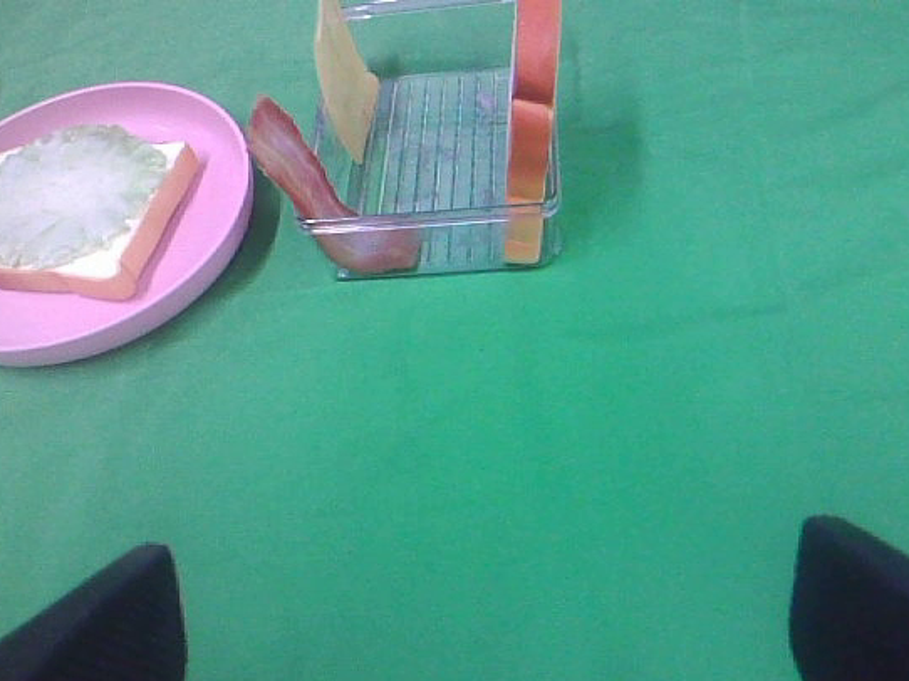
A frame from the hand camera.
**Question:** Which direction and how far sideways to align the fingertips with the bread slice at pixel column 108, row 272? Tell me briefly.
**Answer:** Roughly 180 millimeters left.

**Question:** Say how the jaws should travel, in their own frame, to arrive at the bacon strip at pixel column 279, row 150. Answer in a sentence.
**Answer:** I'd say 84 millimeters left, 29 millimeters up and 310 millimeters forward.

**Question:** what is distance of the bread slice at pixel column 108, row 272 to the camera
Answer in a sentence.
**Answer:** The bread slice at pixel column 108, row 272 sits about 435 millimeters away.

